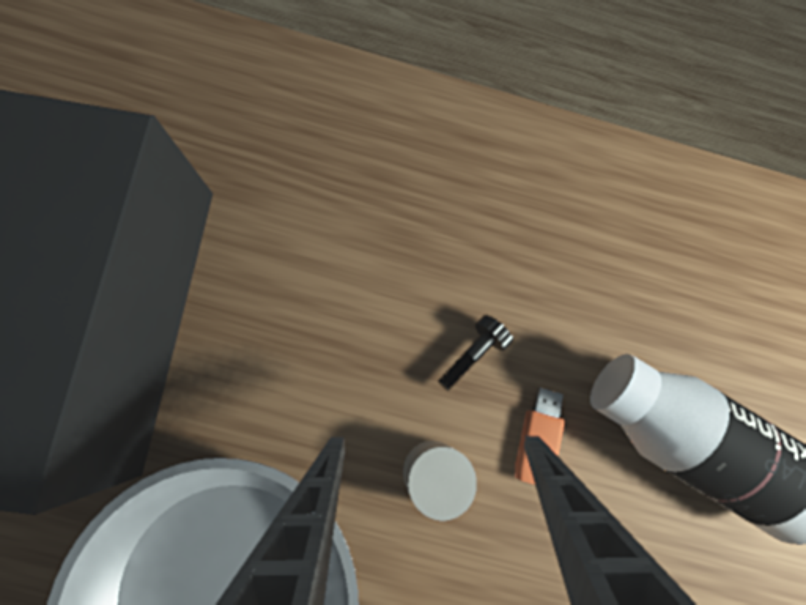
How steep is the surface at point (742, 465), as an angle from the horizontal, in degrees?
22 degrees

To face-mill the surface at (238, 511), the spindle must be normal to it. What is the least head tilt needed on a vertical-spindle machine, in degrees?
0 degrees

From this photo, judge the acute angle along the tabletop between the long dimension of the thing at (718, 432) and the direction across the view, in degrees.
32 degrees

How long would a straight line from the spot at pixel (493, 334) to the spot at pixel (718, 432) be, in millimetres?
99 mm

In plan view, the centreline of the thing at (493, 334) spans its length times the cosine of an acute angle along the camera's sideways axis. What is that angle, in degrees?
45 degrees

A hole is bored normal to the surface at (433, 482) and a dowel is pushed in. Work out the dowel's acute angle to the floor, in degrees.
90 degrees

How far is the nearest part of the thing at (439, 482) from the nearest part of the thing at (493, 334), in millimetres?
24 mm

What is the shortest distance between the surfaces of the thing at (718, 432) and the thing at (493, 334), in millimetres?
46 mm

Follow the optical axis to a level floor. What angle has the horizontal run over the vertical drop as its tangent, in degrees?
13 degrees

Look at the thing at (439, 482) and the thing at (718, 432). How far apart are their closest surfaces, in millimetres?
65 mm

